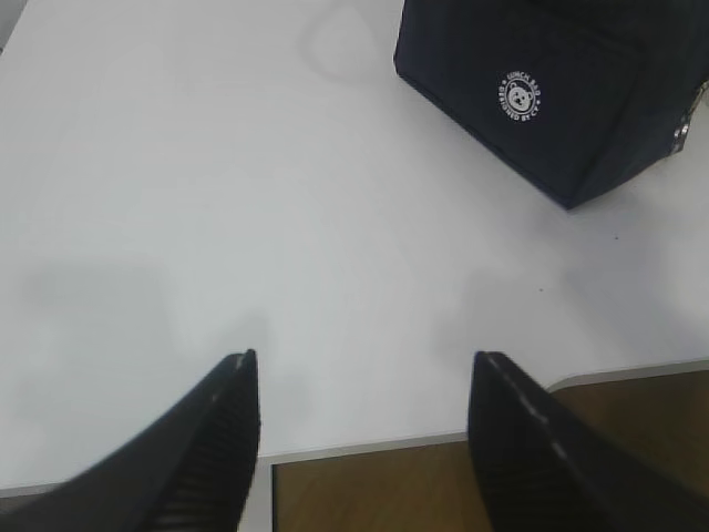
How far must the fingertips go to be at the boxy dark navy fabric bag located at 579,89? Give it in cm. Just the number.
26.7
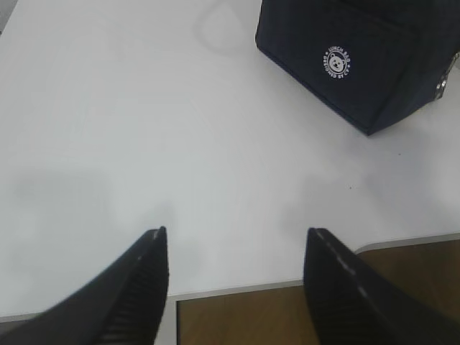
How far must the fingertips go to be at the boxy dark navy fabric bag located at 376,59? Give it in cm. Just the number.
26.6
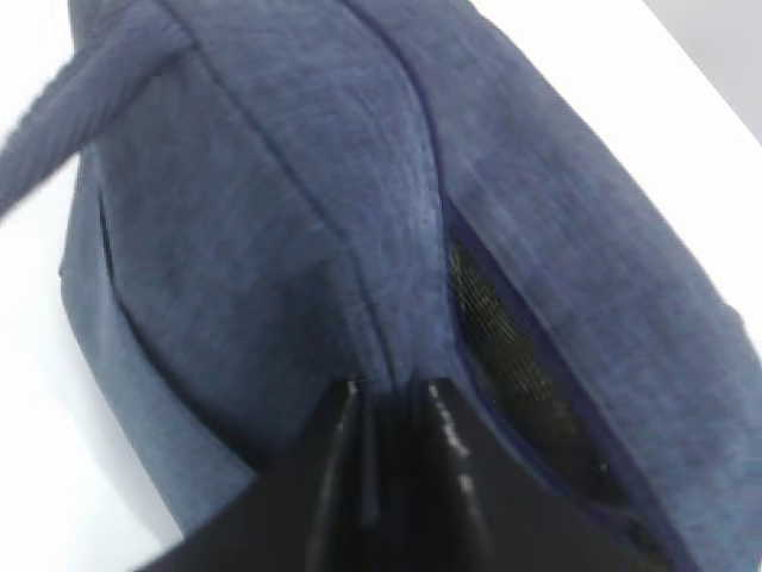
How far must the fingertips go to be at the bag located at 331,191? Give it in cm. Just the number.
4.8
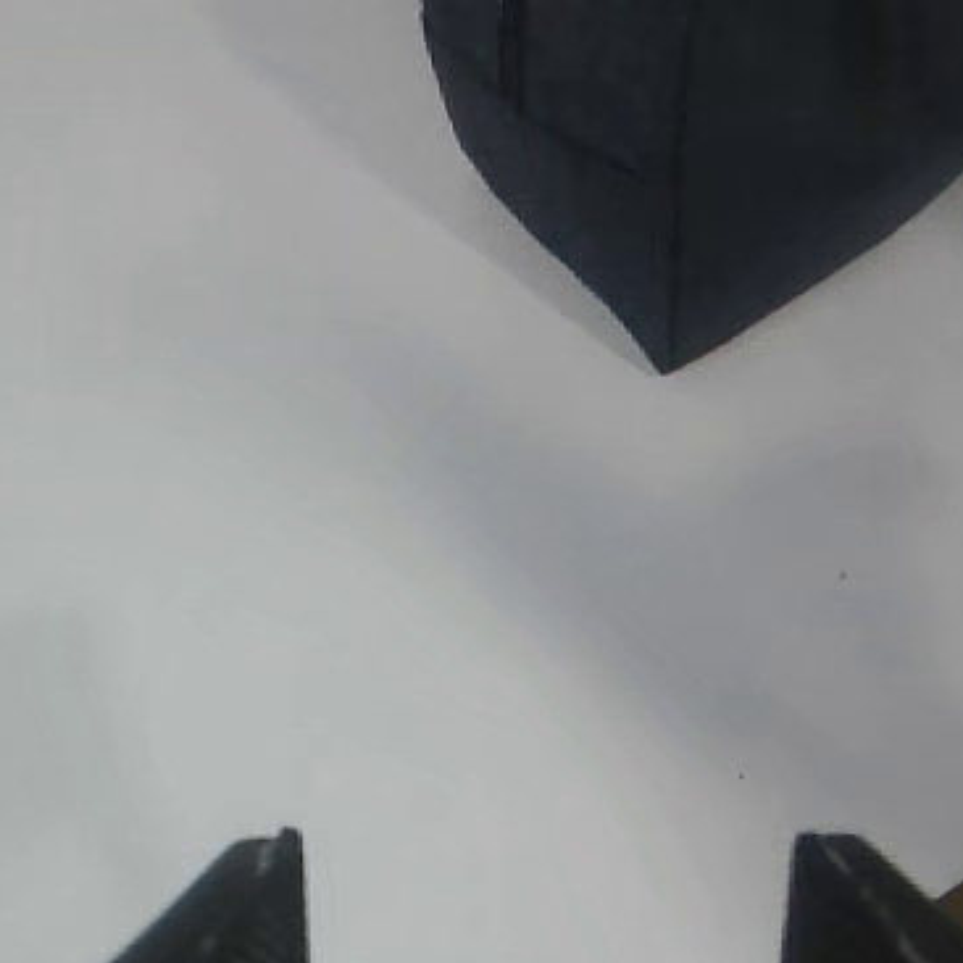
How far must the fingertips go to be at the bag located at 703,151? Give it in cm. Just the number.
27.9
